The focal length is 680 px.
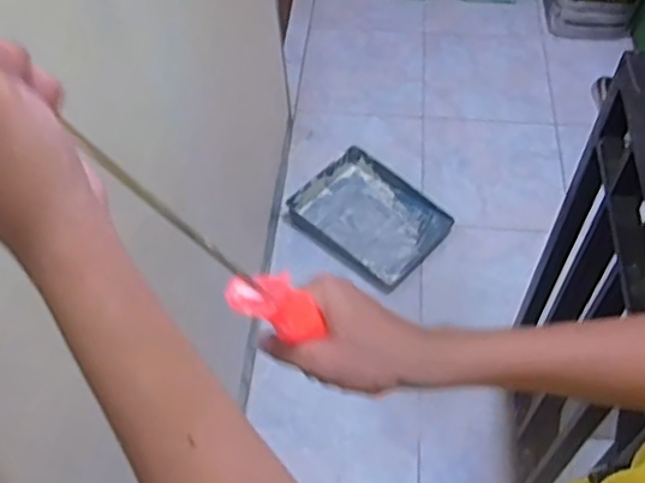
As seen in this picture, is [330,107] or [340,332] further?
[330,107]

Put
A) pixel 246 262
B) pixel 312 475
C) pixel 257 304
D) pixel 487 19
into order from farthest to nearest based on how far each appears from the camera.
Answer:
1. pixel 487 19
2. pixel 246 262
3. pixel 312 475
4. pixel 257 304

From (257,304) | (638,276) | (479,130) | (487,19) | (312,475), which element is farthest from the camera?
(487,19)

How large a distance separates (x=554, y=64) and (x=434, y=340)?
191.9 centimetres

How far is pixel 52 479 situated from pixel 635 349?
516 millimetres

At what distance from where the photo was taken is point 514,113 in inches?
81.23

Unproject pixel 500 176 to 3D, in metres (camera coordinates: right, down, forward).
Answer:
(0.497, -0.183, 1.863)

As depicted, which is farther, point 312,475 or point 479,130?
point 479,130

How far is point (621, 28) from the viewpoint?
2155 millimetres

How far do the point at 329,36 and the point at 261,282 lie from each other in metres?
1.96

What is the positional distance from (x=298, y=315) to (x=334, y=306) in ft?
0.09

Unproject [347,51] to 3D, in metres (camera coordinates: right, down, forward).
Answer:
(0.084, -0.627, 2.215)

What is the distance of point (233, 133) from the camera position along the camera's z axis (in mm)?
1807

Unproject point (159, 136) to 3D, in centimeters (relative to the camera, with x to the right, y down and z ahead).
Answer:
(-39.5, -25.7, 168.0)

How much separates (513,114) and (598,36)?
1.527 ft

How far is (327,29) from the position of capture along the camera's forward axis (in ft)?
7.58

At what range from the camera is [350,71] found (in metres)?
2.15

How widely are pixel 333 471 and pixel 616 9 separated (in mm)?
1669

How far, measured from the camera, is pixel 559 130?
2.03m

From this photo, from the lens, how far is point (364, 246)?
1.72m

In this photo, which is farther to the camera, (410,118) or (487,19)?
(487,19)

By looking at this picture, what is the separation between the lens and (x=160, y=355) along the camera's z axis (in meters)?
0.32

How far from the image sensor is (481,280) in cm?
171.3
